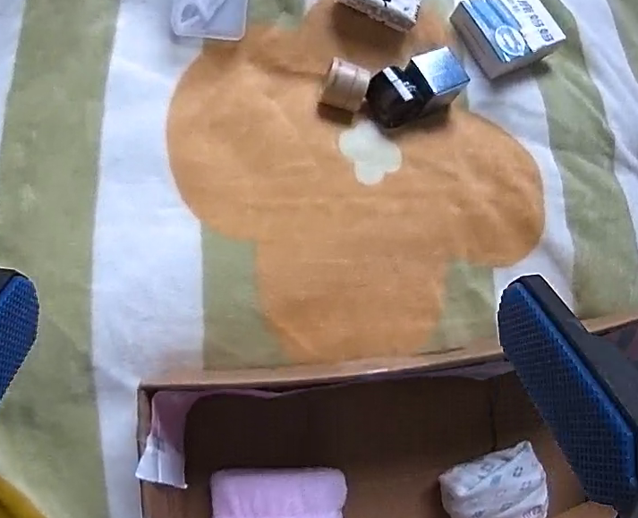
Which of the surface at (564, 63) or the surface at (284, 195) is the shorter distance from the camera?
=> The surface at (284, 195).
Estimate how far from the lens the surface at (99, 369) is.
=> Approximately 33.2 cm.
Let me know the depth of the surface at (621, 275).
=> Approximately 44.2 cm.
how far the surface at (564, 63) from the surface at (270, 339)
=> Approximately 36.8 cm.
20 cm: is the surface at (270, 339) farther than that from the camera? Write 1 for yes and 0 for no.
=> 1
